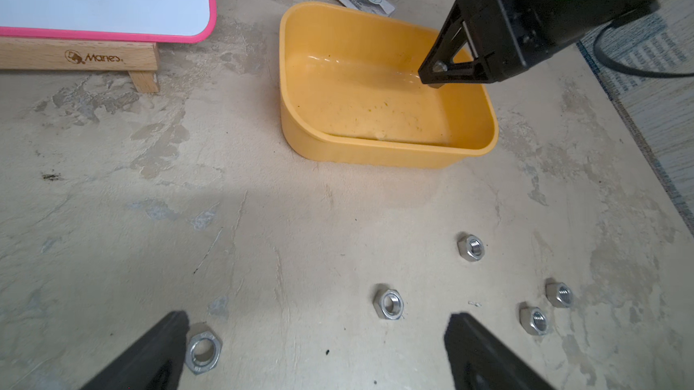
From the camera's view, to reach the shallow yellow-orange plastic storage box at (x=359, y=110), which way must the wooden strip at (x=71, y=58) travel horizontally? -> Right.
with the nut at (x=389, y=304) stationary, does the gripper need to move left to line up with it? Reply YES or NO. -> NO.
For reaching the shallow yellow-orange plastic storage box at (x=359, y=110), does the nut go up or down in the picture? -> Up.
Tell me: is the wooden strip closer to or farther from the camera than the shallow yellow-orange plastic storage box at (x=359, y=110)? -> Closer.
